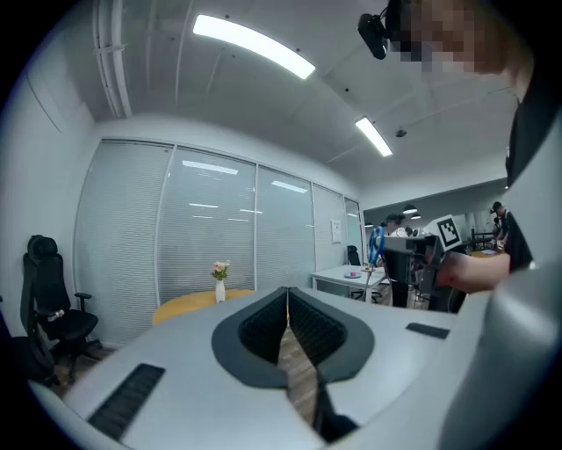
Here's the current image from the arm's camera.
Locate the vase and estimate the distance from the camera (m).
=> [220, 286], 0.90 meters
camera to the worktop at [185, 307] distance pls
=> Estimated at 0.79 meters.
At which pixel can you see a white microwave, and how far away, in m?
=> There isn't a white microwave in this view.
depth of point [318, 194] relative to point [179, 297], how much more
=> About 1.50 meters further away.
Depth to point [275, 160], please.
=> Around 1.99 meters.
